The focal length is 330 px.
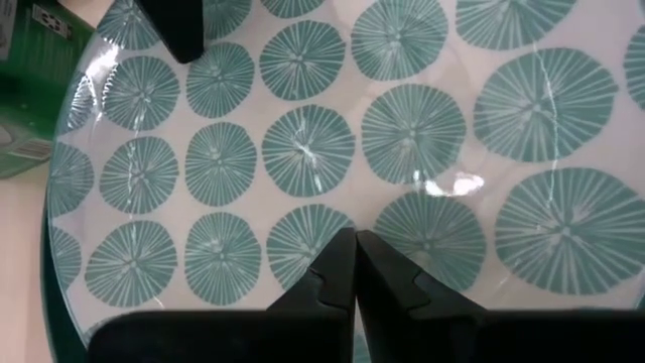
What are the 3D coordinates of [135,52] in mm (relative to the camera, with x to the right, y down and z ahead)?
(-87, -60, 149)

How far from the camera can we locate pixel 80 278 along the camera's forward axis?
0.134 meters

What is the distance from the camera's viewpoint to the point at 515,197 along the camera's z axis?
107 mm

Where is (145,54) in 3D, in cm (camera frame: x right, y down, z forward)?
(-8.2, -5.9, 14.8)

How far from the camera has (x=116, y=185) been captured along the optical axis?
14.5 centimetres

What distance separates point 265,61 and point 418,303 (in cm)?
11.6

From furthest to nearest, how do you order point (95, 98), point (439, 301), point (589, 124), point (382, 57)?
point (95, 98)
point (382, 57)
point (589, 124)
point (439, 301)

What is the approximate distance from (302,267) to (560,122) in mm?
101

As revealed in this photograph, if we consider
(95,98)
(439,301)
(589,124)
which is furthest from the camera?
(95,98)

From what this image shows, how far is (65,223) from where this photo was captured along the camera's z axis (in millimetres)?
139

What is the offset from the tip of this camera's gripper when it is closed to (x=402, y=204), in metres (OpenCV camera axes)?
(0.017, -0.012, 0.007)

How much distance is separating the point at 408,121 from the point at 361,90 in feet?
0.075

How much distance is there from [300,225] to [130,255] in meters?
0.077

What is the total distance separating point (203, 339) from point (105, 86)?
0.515 ft

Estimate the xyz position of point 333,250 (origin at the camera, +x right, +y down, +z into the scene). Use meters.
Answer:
(0.002, 0.017, 0.086)

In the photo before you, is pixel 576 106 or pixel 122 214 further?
pixel 122 214

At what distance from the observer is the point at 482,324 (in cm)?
3.7

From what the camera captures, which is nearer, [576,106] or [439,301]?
[439,301]

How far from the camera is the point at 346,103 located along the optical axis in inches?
5.11

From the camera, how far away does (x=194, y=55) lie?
143 mm

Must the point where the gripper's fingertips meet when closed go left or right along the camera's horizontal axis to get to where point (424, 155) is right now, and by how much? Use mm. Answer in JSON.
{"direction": "right", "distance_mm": 26}

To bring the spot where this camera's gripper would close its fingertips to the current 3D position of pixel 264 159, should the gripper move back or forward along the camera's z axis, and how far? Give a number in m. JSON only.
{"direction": "forward", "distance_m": 0.024}

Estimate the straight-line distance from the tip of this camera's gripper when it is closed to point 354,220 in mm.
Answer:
12

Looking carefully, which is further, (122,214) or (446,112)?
(122,214)

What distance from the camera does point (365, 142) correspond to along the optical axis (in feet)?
0.410

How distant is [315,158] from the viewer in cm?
12.8

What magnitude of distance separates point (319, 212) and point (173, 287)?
2.69 inches
